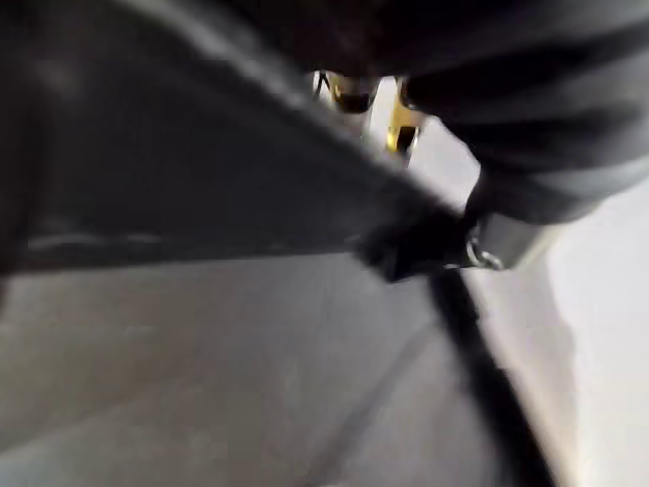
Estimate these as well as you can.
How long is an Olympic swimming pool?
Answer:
An Olympic swimming pool is 50 metres long.
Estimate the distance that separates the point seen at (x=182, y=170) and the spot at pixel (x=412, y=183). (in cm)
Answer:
5.4
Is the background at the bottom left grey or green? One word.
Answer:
Grey
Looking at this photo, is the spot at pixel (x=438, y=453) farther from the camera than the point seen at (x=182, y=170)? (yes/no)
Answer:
Yes.
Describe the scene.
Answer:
This is a blurry close-up with a large dark, flat-looking shape across the upper left and a ridged black part at the upper right. Small yellow pieces show in the gap between them. A thin black strip runs down over a grey and white background.
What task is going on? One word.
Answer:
Unclear
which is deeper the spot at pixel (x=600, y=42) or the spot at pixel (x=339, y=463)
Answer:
spot at pixel (x=339, y=463)
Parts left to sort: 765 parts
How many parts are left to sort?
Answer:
There are 765 parts left to sort.
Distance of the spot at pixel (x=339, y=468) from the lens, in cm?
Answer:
7.1
